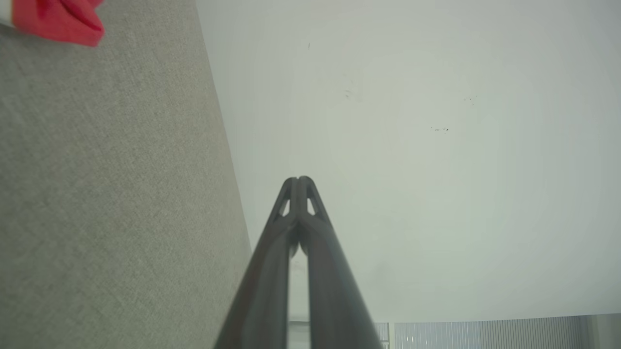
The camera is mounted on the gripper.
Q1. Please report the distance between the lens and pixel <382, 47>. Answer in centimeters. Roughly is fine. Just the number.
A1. 52

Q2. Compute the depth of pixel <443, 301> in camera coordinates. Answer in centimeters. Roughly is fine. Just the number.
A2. 100

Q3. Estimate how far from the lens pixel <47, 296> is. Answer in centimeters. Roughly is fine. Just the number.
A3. 12

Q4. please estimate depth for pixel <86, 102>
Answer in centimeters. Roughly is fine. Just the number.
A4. 15

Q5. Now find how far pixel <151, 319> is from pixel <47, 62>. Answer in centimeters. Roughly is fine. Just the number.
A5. 21

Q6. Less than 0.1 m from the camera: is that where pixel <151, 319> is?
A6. No.

